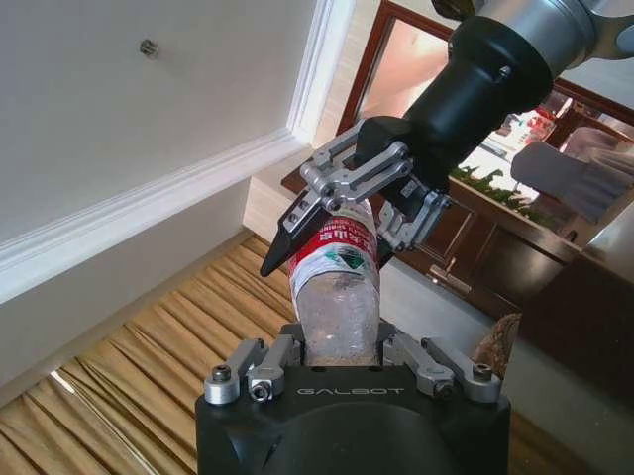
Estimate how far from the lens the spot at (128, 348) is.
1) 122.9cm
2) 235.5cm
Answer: 2
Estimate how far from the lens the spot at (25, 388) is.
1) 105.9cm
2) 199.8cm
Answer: 2
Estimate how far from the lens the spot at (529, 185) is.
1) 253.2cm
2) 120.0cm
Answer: 1
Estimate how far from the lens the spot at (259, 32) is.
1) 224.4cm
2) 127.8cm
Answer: 1
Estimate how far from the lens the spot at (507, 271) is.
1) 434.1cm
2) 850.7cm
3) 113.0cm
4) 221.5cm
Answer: 4
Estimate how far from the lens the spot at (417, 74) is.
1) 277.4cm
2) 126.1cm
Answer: 1
